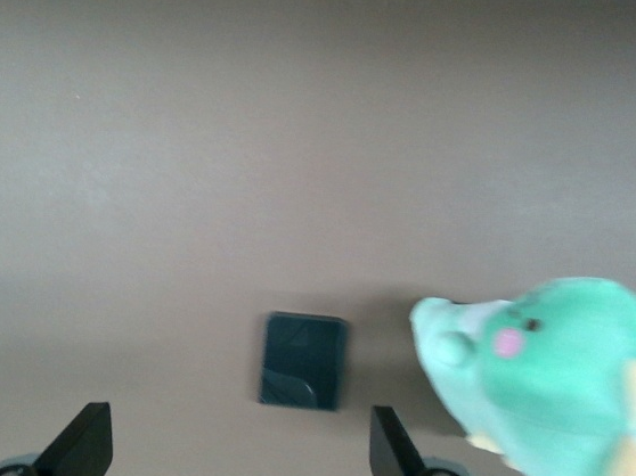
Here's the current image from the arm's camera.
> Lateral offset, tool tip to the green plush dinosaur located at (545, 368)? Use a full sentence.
To be in line with the green plush dinosaur located at (545, 368), the fingertips should slide 15.5 centimetres to the right.
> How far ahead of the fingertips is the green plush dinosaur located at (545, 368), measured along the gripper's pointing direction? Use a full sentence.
Depth-wise, along the approach, the green plush dinosaur located at (545, 368) lies in front of the fingers by 6.6 centimetres.
